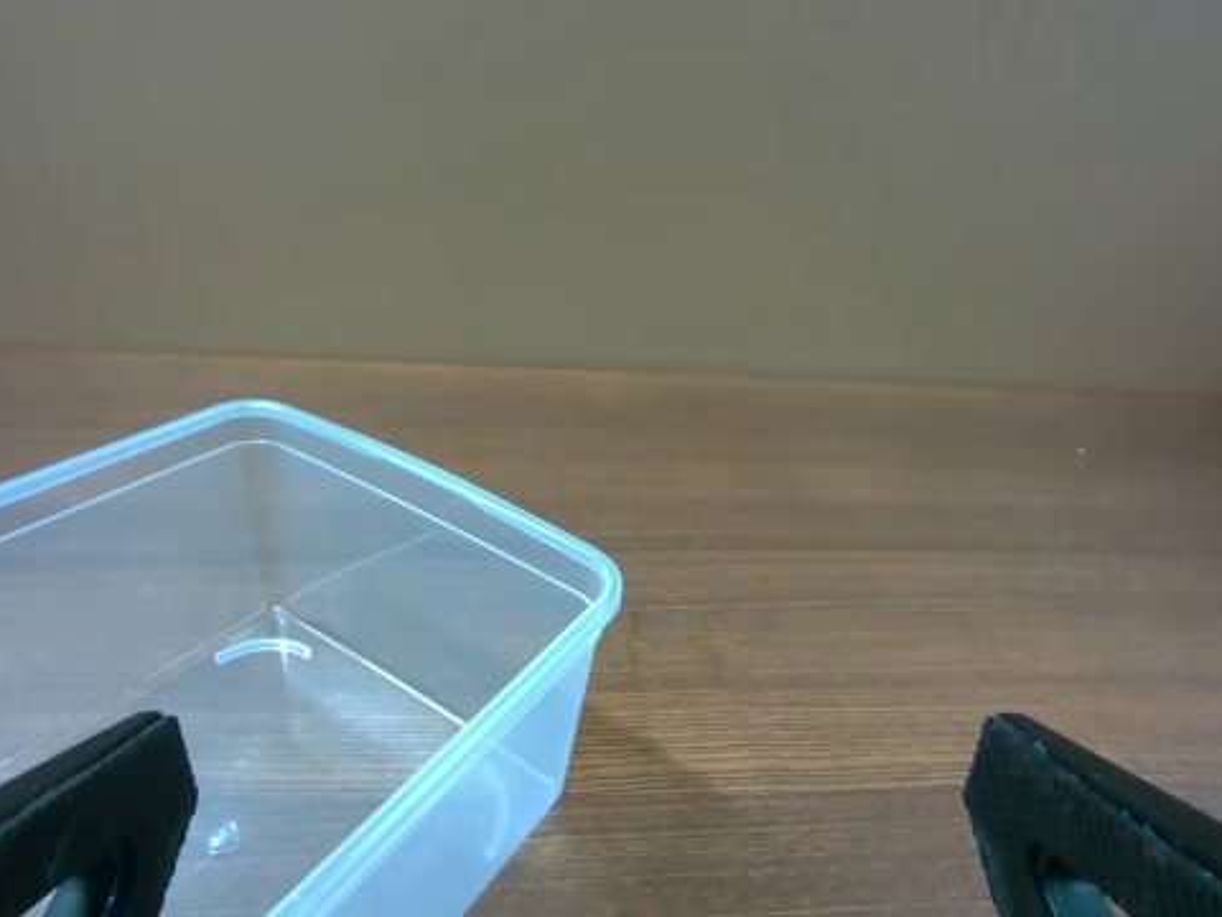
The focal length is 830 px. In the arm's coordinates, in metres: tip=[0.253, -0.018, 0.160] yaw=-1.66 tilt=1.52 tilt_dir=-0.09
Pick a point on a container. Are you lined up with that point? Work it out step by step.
Container: at (243, 574)
Spot straight below the gripper: below the image
Offset right in the image ≈ -0.134 m
Offset up in the image ≈ 0.215 m
Image right, in the arm's axes = (cos(yaw), sin(yaw)) = (cos(-1.66), sin(-1.66)) = (-0.089, -0.996)
Image up, in the arm's axes = (-sin(yaw), cos(yaw)) = (0.996, -0.089)
Move = offset right · image right + offset up · image up = -0.134 · (-0.089, -0.996) + 0.215 · (0.996, -0.089) = (0.226, 0.114) m
New position = tip + move = (0.253, -0.018) + (0.226, 0.114) = (0.479, 0.096) m
Length of the move = √(0.226² + 0.114²) = 0.253 m
Lined up (within 0.02 m)? 0.253 ≥ 0.02, so no
